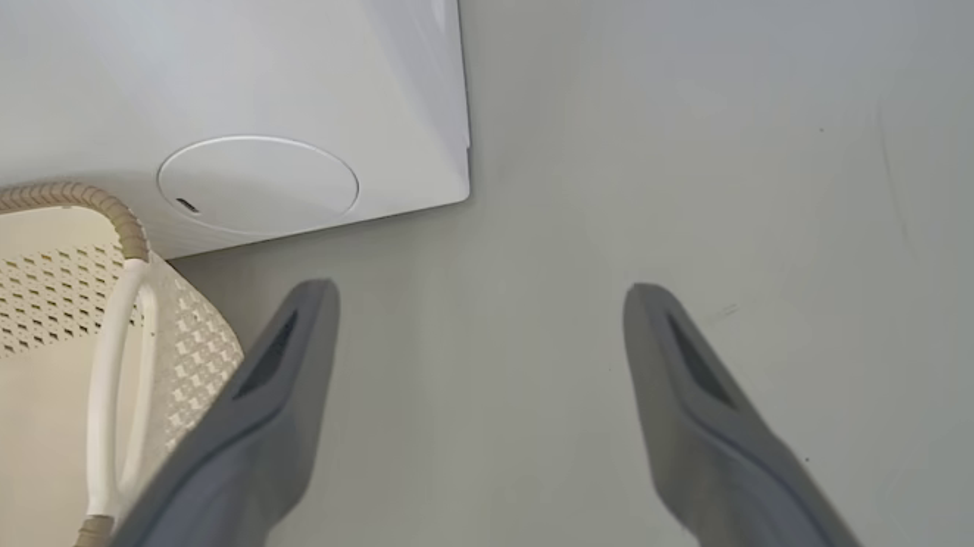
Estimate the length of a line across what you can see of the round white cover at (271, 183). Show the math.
True size ≈ 10.6 cm
Edge pixels: (162, 202), (352, 170)
Size in the image = sqrt((352 - 162)^2 + (202 - 170)^2) = 193 px
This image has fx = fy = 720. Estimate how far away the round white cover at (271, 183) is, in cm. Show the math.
Depth = focal length * true size / size in the image = 720 * 10.6 / 193 = 39.5 cm
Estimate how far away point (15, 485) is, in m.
0.432
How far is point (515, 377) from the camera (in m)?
0.375
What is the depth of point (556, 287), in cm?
39.2
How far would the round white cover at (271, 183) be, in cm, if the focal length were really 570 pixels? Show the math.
Depth = focal length * true size / size in the image = 570 * 10.6 / 193 = 31.3 cm
